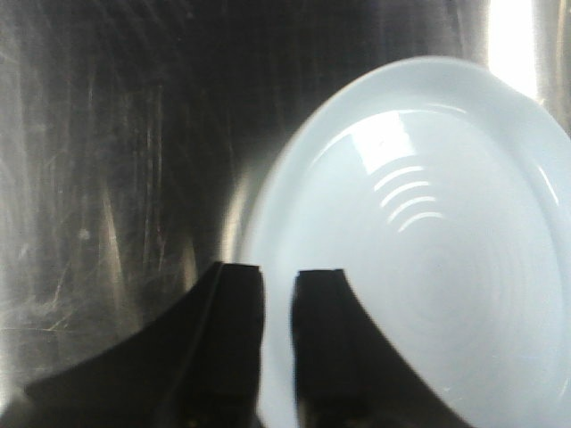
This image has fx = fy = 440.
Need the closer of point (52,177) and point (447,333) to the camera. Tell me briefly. Depth-wise, of point (52,177) and point (447,333), the nearer is point (52,177).
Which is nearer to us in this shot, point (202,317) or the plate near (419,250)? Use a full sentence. Point (202,317) and the plate near (419,250) differ in depth, and the closer of them is point (202,317).
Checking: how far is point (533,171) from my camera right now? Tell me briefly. From the lens, point (533,171) is about 7.8 in away.
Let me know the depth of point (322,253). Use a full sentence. The estimated depth of point (322,253) from the camera is 6.6 in.
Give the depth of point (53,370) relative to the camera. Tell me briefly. The depth at point (53,370) is 5.8 in.
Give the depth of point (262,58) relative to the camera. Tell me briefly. Point (262,58) appears at a camera distance of 6.7 in.
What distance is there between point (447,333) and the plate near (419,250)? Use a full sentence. Measured point to point, point (447,333) and the plate near (419,250) are 1.4 in apart.
